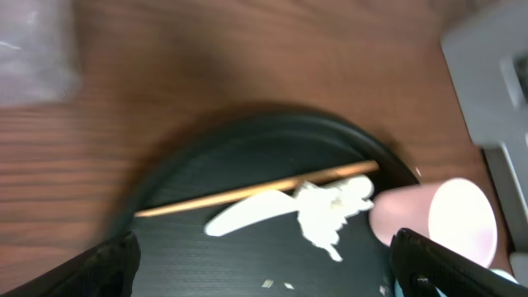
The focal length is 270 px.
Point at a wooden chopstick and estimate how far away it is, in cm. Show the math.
Position in the image: (356, 168)
Endpoints: (137, 216), (376, 164)
Span in the image = √((376 - 137)² + (216 - 164)²) = 245 px
True span ≈ 23.8 cm
Depth = focal length × true span / span in the image = 270 × 23.8 / 245 = 26.2 cm
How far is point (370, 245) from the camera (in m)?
0.283
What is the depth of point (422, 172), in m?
0.330
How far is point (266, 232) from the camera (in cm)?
24.7
